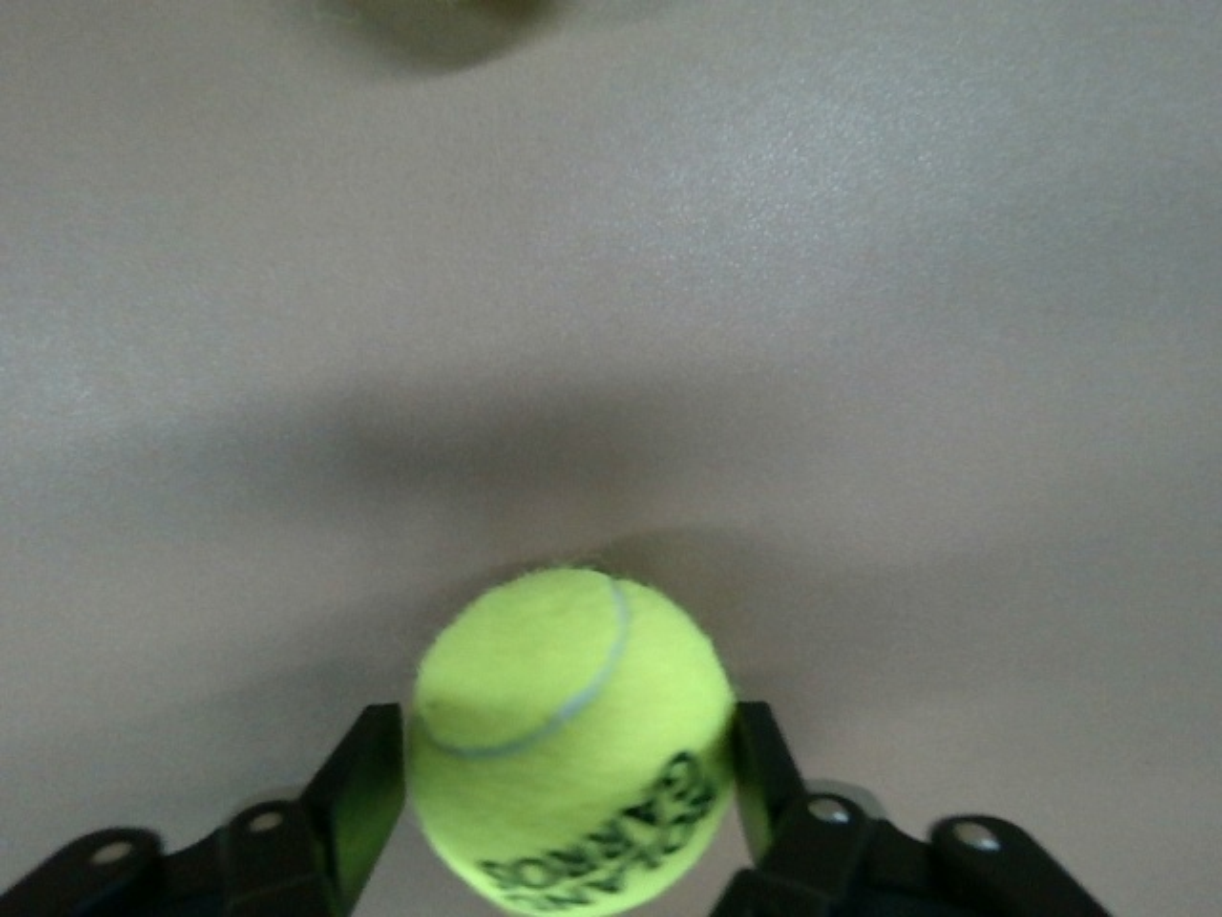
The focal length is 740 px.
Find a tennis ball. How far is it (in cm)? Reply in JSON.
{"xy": [569, 772], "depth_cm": 11.9}
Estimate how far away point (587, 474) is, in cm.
17.3
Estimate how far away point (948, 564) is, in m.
0.174
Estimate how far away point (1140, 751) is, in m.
0.181
